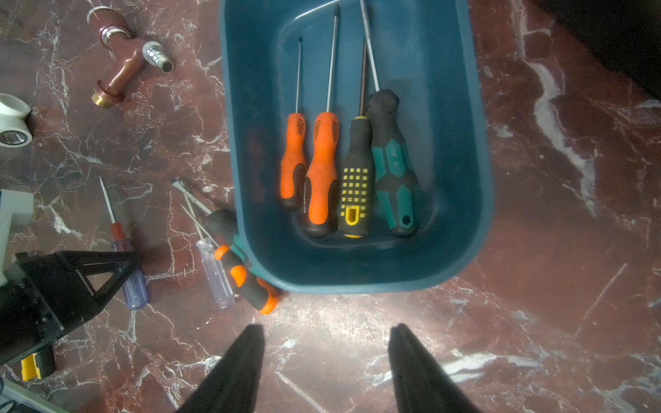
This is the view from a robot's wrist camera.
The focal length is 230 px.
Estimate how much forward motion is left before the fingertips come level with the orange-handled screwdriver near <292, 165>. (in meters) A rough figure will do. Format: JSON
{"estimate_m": 0.14}
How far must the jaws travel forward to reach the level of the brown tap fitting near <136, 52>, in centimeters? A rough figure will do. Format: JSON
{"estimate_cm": 25}
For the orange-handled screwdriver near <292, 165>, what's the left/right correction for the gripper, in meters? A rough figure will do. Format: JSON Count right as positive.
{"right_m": -0.03}
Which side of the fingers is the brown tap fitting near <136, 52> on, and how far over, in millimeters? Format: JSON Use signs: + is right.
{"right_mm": -226}
